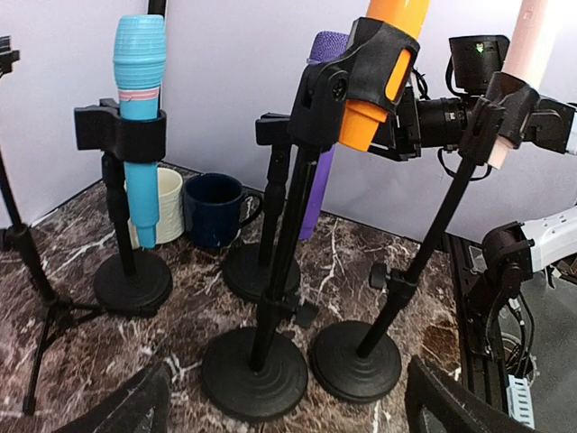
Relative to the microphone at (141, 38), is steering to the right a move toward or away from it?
away from
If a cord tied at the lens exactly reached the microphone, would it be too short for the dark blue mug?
yes
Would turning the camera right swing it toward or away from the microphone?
away from
